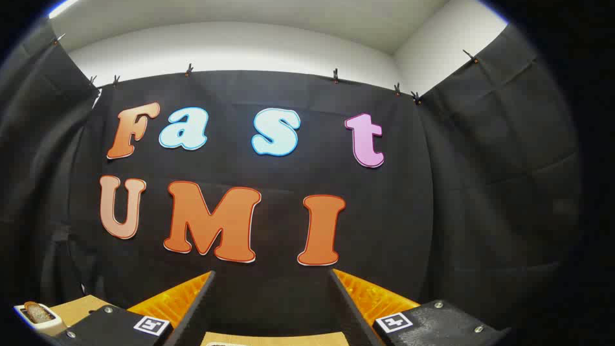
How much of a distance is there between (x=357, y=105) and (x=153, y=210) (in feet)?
3.906

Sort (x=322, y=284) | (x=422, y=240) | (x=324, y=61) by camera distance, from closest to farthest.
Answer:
(x=322, y=284) → (x=422, y=240) → (x=324, y=61)

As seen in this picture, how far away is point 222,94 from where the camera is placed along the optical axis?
0.967 meters

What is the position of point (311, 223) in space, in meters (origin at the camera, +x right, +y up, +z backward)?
(0.017, -0.219, -0.782)

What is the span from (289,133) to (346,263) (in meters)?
0.660

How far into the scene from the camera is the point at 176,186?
28.80 inches

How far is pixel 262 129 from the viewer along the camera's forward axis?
2.961 ft

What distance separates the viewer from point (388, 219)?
0.868m

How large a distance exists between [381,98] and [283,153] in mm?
826

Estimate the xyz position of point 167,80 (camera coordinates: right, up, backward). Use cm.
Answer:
(-85.2, 71.4, -102.2)

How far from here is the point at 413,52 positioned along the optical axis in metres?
2.316

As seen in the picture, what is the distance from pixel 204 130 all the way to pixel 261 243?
0.615 m

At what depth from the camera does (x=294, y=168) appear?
2.811 ft

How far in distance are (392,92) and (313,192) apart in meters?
1.047

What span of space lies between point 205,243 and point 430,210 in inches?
41.20

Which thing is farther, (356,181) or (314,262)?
(356,181)

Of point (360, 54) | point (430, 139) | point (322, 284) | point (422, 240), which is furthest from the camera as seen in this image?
point (360, 54)

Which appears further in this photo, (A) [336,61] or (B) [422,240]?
(A) [336,61]

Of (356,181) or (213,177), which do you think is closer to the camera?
(213,177)

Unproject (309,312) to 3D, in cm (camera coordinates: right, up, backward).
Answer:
(3.2, -61.2, -65.3)

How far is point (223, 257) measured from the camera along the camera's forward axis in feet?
2.181

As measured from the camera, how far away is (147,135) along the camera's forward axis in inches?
32.51

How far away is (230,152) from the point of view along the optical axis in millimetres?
833
